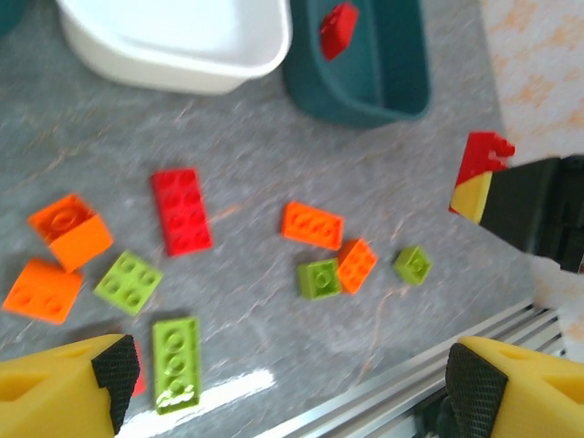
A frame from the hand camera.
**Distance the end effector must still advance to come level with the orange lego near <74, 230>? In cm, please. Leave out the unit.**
12.0

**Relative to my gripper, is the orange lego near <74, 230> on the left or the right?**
left

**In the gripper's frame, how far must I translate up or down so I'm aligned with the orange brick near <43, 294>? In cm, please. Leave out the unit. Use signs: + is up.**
-5.6

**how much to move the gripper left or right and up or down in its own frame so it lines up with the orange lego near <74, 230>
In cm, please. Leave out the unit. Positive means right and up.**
(-13.2, -2.8)

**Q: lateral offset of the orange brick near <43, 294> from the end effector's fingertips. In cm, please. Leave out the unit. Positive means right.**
-14.4

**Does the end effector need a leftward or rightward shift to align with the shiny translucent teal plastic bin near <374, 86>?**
right

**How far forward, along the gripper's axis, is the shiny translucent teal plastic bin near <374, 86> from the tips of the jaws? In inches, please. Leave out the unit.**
15.4

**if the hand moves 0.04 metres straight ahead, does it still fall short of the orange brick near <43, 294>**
yes

